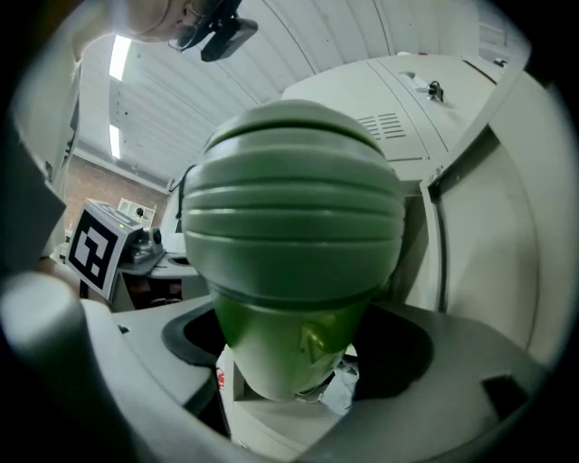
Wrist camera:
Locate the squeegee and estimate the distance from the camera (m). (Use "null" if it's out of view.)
null

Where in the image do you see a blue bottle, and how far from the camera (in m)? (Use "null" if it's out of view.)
null

Tell me how far it is between point (343, 217) and the green bottle @ (291, 226). Give it in m. Reply in plain English. (Use "null" if it's out of view.)
Best guess: 0.017 metres.

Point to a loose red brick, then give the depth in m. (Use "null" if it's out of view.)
null

Please estimate how far point (368, 193) lies from point (167, 227). Give it in m. Reply in plain English.
The distance is about 3.932 metres.

